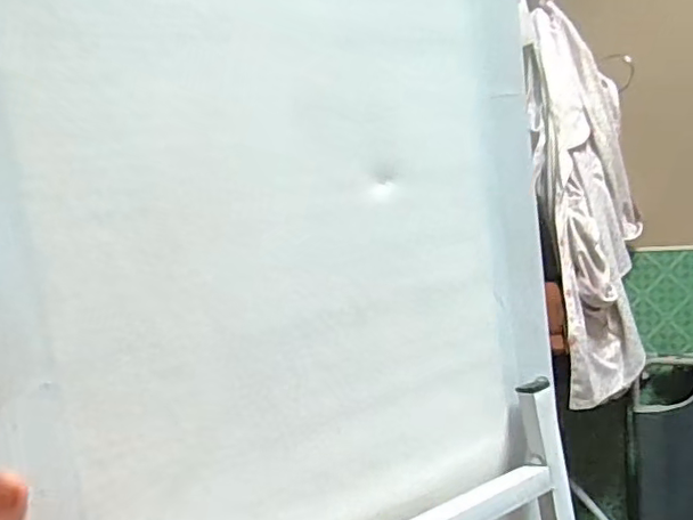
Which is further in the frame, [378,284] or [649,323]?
[649,323]

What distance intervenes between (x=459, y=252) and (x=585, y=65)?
3.687 feet

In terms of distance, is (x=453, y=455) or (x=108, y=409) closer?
(x=108, y=409)

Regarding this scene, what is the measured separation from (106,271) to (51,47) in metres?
0.110

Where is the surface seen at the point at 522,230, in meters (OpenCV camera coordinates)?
(0.136, -0.022, 0.501)

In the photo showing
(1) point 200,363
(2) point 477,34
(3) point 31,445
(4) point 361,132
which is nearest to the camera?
(3) point 31,445

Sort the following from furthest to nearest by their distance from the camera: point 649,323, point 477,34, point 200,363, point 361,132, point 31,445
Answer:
point 649,323
point 477,34
point 361,132
point 200,363
point 31,445

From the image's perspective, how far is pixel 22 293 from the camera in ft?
1.128

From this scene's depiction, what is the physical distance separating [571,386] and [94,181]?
1.236 meters

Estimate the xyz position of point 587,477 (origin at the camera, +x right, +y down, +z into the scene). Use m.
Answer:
(0.612, 0.551, 1.602)

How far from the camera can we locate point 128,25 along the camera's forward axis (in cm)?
37.0

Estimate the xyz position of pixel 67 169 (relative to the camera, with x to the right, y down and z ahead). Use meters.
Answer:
(-0.132, -0.043, 0.355)

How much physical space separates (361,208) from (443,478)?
0.653ft

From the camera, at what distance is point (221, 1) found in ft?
1.286

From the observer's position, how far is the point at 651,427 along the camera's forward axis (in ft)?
4.850

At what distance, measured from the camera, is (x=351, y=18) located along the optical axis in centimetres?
42.9

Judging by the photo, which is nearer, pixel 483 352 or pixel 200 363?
pixel 200 363

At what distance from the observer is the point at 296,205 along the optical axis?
41.2 cm

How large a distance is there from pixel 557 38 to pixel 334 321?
1222 mm

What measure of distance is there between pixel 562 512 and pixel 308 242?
279 mm

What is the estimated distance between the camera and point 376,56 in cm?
43.8

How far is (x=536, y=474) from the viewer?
0.468 meters

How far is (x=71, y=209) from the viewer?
35.5 cm
